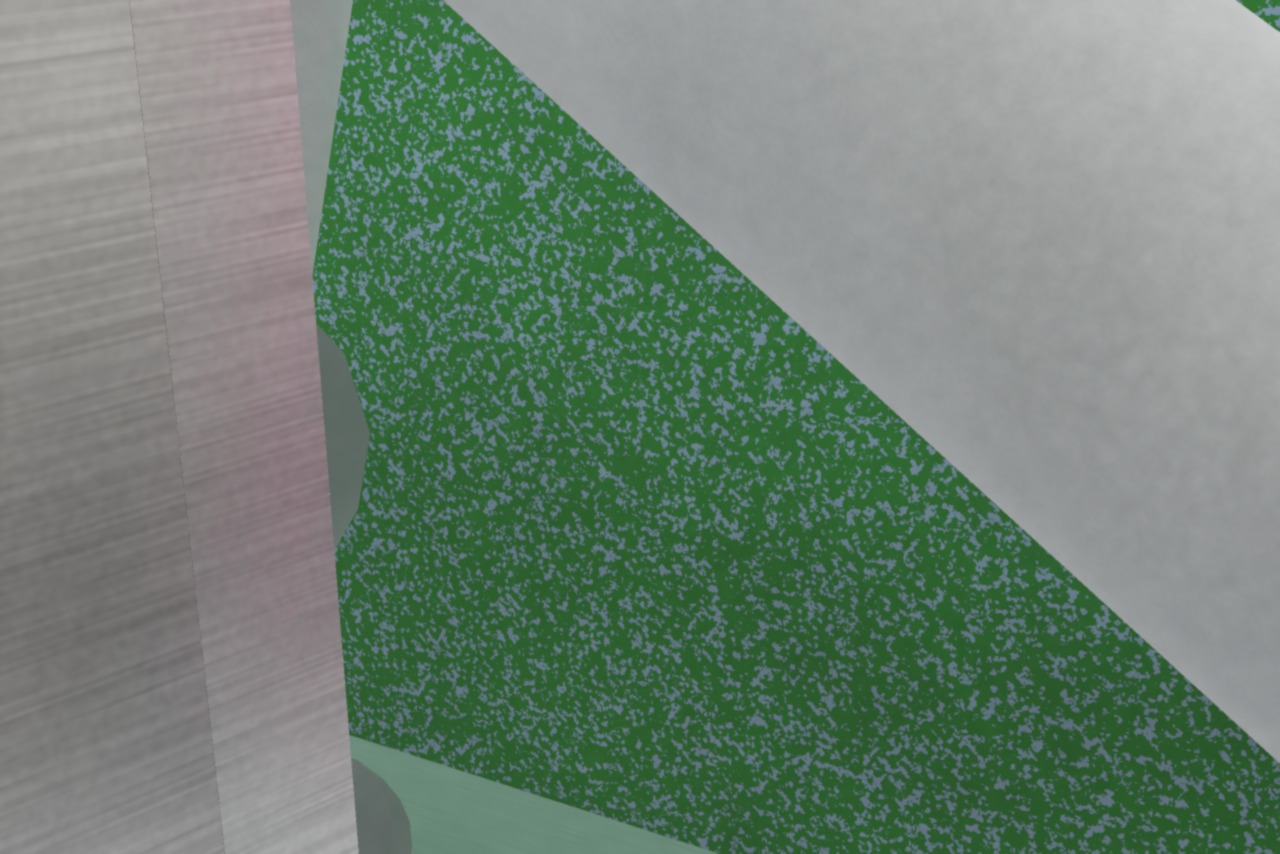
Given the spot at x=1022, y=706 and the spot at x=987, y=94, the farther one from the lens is the spot at x=1022, y=706.
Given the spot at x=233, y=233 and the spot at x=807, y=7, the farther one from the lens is the spot at x=807, y=7.
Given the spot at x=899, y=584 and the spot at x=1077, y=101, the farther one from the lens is the spot at x=899, y=584.
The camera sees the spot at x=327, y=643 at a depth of 14.4 centimetres.
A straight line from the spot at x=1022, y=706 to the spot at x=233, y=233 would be 47.1 centimetres long.
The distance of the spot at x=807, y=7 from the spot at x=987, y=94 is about 2.4 centimetres.
